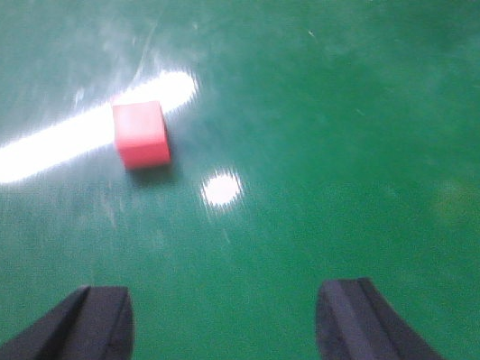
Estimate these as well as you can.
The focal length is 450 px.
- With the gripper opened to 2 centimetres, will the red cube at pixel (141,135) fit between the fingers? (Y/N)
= N
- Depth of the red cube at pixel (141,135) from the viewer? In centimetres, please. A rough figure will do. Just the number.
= 32
